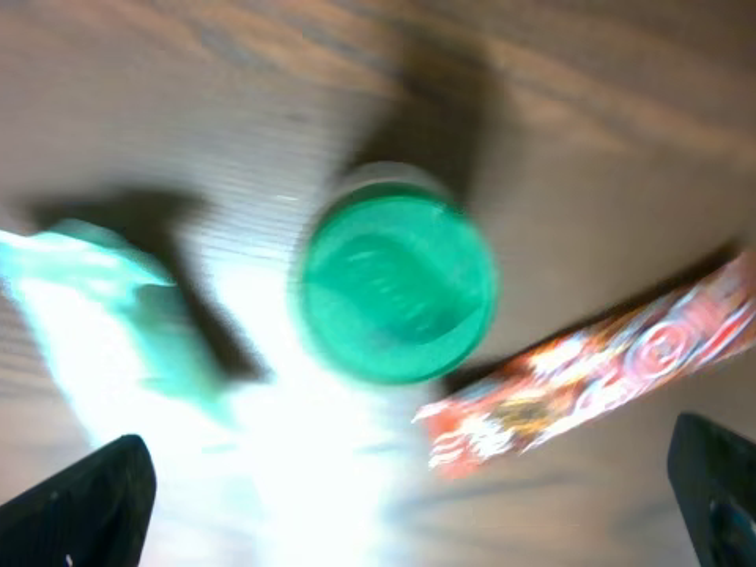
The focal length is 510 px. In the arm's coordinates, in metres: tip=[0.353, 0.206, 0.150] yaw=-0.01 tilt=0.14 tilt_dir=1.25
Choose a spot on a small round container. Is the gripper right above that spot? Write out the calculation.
Small round container: pixel (394, 296)
Where the gripper would land: (390, 334)
Gap right in the picture ≈ 0.002 m
Gap up in the picture ≈ 0.012 m
Picture right, in the arm's axes = (cos(yaw), sin(yaw)) = (cos(-0.01), sin(-0.01)) = (1.000, -0.010)
Picture up, in the arm's axes = (-sin(yaw), cos(yaw)) = (0.010, 1.000)
Move = gap right · picture right + gap up · picture up = 0.002 · (1.000, -0.010) + 0.012 · (0.010, 1.000) = (0.002, 0.012) m
New position = tip + move = (0.353, 0.206) + (0.002, 0.012) = (0.355, 0.218) m
Length of the move = √(0.002² + 0.012²) = 0.012 m
Lined up (within 0.02 m)? 0.012 < 0.02, so yes
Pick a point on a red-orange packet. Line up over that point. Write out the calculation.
Red-orange packet: pixel (577, 377)
Where the gripper would land: (390, 334)
Gap right in the picture ≈ 0.096 m
Gap up in the picture ≈ -0.060 m
Picture right, in the arm's axes = (cos(yaw), sin(yaw)) = (cos(-0.01), sin(-0.01)) = (1.000, -0.010)
Picture up, in the arm's axes = (-sin(yaw), cos(yaw)) = (0.010, 1.000)
Move = gap right · picture right + gap up · picture up = 0.096 · (1.000, -0.010) + (-0.060) · (0.010, 1.000) = (0.095, -0.061) m
New position = tip + move = (0.353, 0.206) + (0.095, -0.061) = (0.448, 0.145) m
Length of the move = √(0.095² + (-0.061)²) = 0.113 m
Lined up already (within 0.02 m)? 0.113 ≥ 0.02, so no
